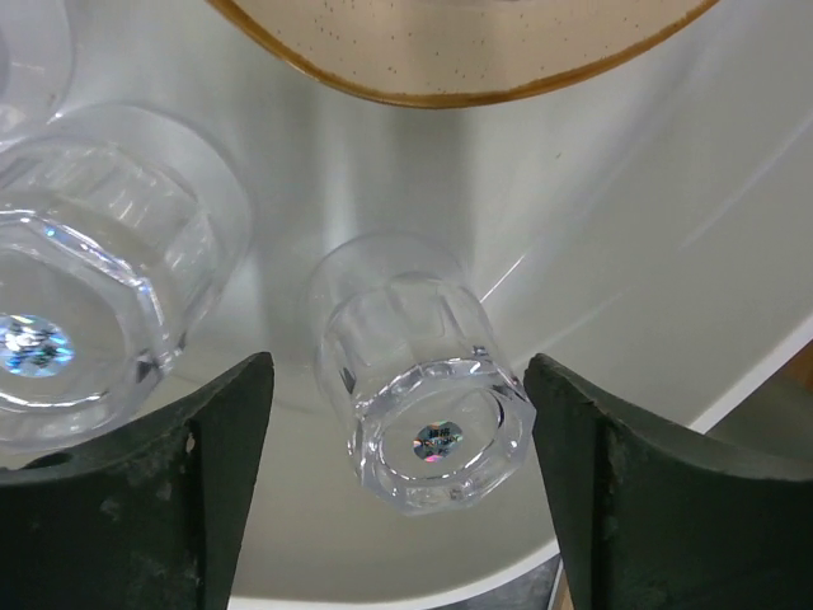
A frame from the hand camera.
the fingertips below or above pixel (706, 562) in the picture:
above
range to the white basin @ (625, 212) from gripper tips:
96 mm
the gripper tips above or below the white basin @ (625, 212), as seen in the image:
below
